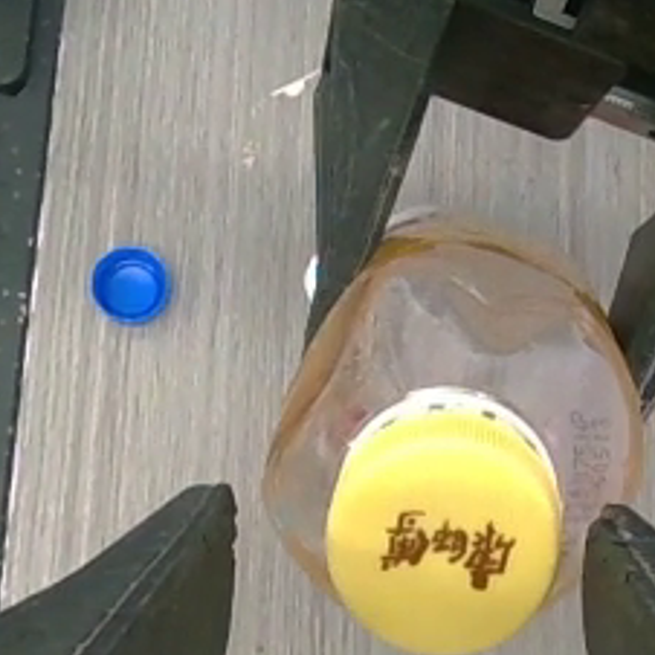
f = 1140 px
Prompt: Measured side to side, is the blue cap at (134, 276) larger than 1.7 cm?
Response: Yep.

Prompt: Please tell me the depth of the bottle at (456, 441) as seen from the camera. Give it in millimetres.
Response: 137 mm.

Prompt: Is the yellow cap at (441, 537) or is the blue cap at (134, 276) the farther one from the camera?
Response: The blue cap.

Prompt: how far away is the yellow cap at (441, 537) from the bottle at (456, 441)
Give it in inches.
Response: 0.5 in.

